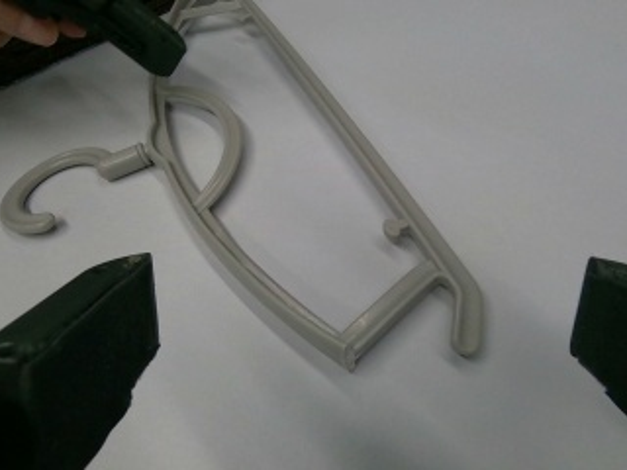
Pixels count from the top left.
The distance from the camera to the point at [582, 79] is 241mm.
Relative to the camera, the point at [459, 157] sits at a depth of 213mm.
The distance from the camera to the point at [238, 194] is 216mm.
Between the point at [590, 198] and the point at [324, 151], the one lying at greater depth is the point at [324, 151].
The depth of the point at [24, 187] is 237mm.
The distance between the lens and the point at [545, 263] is 168mm.
